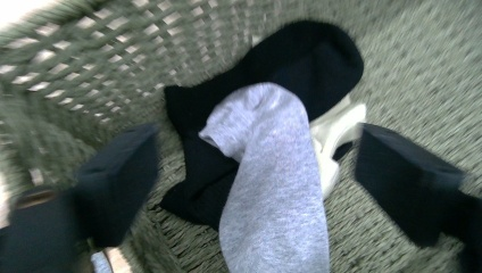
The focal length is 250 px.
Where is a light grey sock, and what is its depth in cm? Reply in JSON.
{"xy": [273, 233], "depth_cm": 14.6}
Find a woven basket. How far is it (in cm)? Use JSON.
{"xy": [92, 57], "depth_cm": 13.0}
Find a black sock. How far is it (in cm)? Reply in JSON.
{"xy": [307, 59], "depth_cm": 19.4}
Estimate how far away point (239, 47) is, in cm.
20.0
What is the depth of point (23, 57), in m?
0.108
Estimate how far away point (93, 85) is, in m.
0.147
